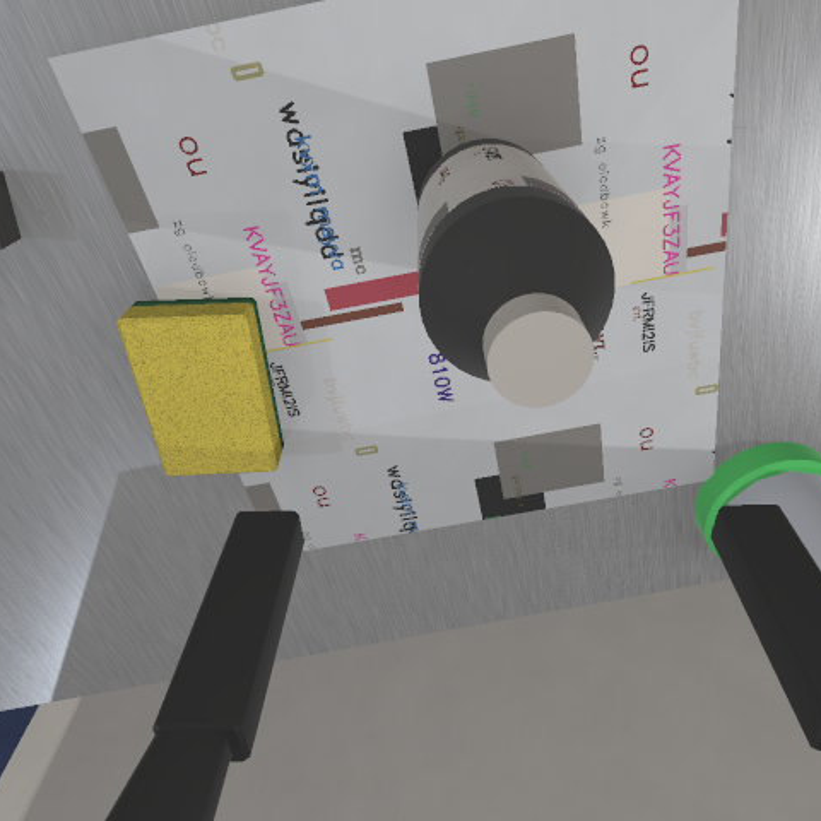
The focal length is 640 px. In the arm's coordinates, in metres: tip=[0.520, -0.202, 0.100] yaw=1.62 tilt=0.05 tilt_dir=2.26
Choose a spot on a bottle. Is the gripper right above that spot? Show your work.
Bottle: pixel (510, 272)
Spot straight below the gripper: (467, 299)
Error right in the image ≈ 0.013 m
Error up in the image ≈ 0.008 m
Image right, in the arm's axes = (cos(yaw), sin(yaw)) = (cos(1.62), sin(1.62)) = (-0.049, 0.999)
Image up, in the arm's axes = (-sin(yaw), cos(yaw)) = (-0.999, -0.049)
Move = error right × image right + error up × image up = 0.013 × (-0.049, 0.999) + 0.008 × (-0.999, -0.049) = (-0.009, 0.013) m
Target = tip + move = (0.520, -0.202) + (-0.009, 0.013) = (0.511, -0.189) m
Length of the move = √((-0.009)² + 0.013²) = 0.016 m
Lined up (within 0.02 m)? 0.016 < 0.02, so yes
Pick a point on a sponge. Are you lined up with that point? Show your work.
Sponge: pixel (204, 383)
Spot straight below the gripper: (467, 299)
Error right in the image ≈ -0.124 m
Error up in the image ≈ -0.084 m
Image right, in the arm's axes = (cos(yaw), sin(yaw)) = (cos(1.62), sin(1.62)) = (-0.049, 0.999)
Image up, in the arm's axes = (-sin(yaw), cos(yaw)) = (-0.999, -0.049)
Move = error right × image right + error up × image up = -0.124 × (-0.049, 0.999) + (-0.084) × (-0.999, -0.049) = (0.090, -0.120) m
Target = tip + move = (0.520, -0.202) + (0.090, -0.120) = (0.610, -0.322) m
Length of the move = √(0.090² + (-0.120)²) = 0.150 m
Lined up (within 0.02 m)? 0.150 ≥ 0.02, so no
